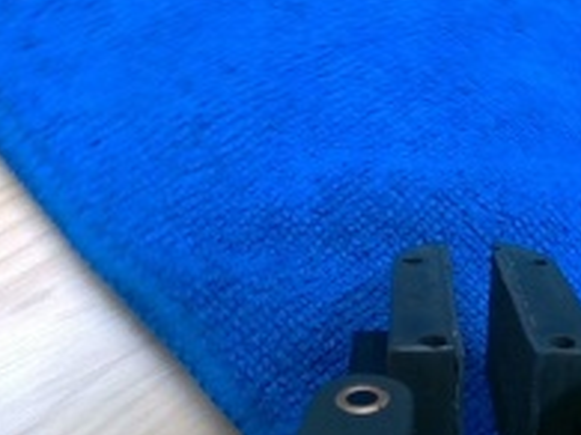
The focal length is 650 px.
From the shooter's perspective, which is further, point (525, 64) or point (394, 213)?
point (525, 64)

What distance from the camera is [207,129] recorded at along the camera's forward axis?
4.96 inches

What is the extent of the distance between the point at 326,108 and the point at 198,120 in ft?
0.086

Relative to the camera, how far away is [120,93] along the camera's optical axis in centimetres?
12.8

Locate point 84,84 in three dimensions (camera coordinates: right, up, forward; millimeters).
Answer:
(-37, 24, 129)

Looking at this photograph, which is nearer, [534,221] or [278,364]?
[278,364]

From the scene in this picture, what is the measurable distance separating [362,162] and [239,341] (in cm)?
4.6

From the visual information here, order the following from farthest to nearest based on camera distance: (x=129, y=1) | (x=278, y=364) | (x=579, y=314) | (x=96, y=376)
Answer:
(x=129, y=1) → (x=96, y=376) → (x=278, y=364) → (x=579, y=314)

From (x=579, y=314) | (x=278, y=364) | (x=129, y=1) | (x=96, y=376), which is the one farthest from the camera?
(x=129, y=1)

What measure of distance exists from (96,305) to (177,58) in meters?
0.052

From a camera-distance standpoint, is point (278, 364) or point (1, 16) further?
point (1, 16)

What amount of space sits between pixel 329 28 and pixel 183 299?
7.8 centimetres

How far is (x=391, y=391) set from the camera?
0.225 feet

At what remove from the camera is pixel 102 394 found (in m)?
0.119

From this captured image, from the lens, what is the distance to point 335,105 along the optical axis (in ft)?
0.450

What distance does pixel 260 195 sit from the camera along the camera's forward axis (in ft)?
0.389

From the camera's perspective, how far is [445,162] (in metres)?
0.134

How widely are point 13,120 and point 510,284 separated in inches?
3.51

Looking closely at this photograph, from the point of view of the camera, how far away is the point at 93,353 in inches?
4.82

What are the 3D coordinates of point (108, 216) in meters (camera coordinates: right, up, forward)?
(-0.029, 0.000, 0.111)

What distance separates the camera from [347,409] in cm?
6.6

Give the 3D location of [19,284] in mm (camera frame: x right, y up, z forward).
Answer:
(-49, -13, 128)

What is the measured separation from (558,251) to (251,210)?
0.062m
